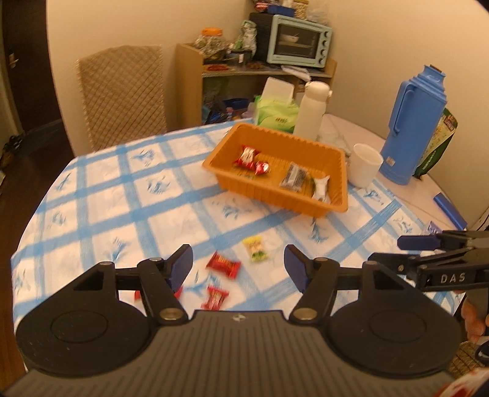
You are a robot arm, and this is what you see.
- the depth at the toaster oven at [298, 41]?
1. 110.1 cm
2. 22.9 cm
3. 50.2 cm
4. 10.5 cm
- 1.
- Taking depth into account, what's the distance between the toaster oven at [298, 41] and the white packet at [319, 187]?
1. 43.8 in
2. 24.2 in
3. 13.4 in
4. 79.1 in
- 1.
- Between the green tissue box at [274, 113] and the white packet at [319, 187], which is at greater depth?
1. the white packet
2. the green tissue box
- 2.
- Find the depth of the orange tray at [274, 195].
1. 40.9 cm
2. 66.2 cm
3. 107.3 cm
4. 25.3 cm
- 1.
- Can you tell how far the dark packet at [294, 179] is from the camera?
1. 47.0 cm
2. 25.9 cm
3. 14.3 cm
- 1.
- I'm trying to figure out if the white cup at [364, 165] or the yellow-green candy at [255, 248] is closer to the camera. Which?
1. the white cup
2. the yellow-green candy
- 2.
